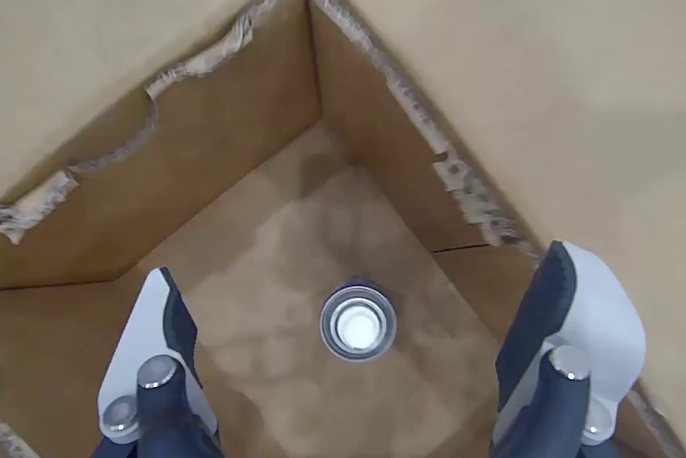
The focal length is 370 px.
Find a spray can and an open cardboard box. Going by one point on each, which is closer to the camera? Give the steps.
Spray can: pixel (359, 329), depth ≈ 20.0 cm
Open cardboard box: pixel (124, 17), depth ≈ 14.8 cm
Compare the depths: 14.8 < 20.0
Answer: open cardboard box
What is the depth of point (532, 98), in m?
0.15
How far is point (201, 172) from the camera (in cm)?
24.6
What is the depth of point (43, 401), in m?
0.18
